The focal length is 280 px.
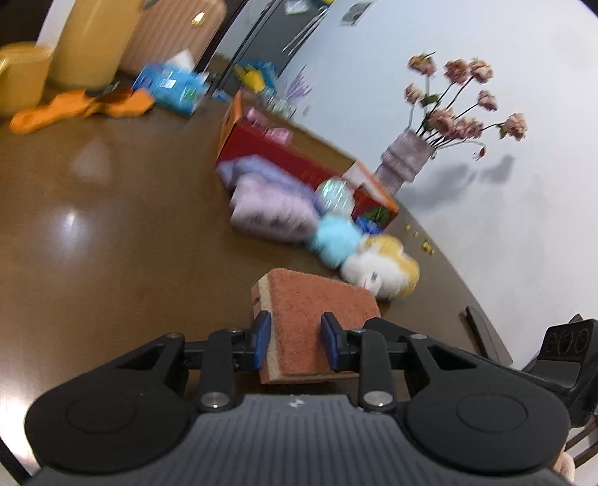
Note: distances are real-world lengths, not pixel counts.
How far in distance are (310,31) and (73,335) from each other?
331.8 cm

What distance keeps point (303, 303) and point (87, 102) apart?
390 millimetres

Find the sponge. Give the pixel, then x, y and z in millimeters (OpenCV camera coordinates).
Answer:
[314, 318], at (9, 39, 155)

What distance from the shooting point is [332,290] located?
17.4cm

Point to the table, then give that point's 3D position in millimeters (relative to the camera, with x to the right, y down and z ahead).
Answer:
(112, 262), at (-131, 9, 166)

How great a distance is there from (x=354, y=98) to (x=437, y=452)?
1757mm

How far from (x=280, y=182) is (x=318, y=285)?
0.176 meters

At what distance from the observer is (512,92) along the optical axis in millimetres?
672

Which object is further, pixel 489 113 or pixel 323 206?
pixel 489 113

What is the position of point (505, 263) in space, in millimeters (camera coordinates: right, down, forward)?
(618, 42, 667)

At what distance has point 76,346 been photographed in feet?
0.366

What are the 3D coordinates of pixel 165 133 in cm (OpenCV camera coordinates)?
(-18.9, -16.6, 34.2)

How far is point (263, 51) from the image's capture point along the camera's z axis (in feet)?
8.016

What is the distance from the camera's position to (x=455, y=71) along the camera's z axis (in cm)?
53.0

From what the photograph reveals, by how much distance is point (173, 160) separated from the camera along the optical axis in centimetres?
30.7

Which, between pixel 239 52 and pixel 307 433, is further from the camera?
pixel 239 52

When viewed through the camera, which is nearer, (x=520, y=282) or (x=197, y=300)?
(x=197, y=300)

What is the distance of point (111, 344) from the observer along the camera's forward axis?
0.420 ft

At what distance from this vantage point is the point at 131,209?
0.212 metres
